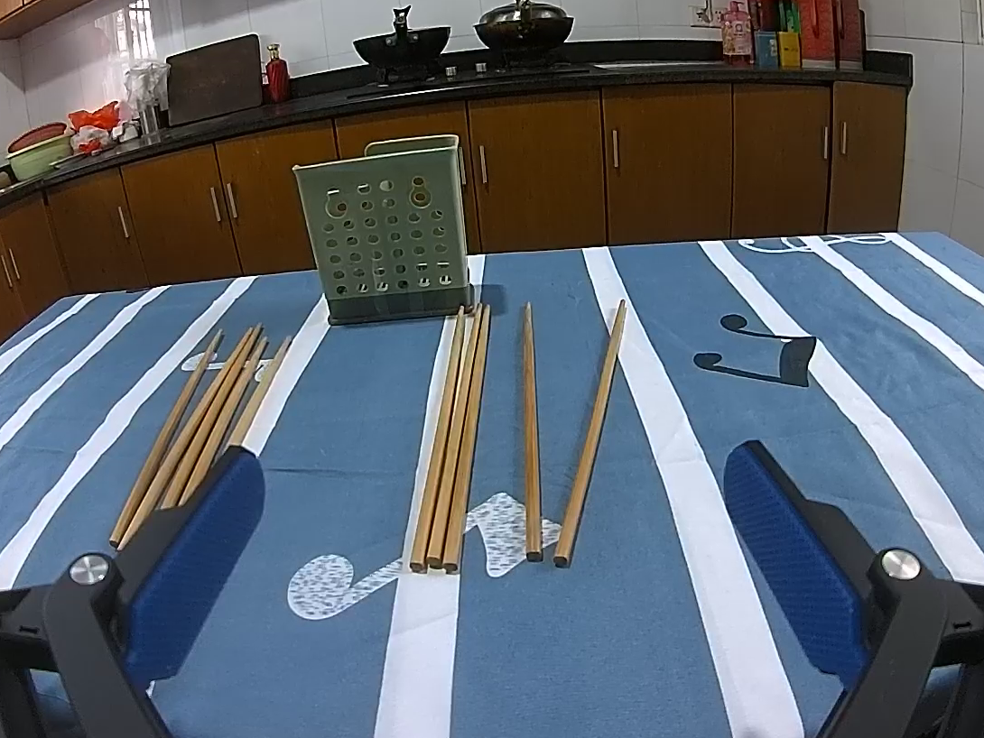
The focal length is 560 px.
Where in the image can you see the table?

(x=906, y=431)

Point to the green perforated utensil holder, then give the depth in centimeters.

(x=387, y=233), 44.2 centimetres

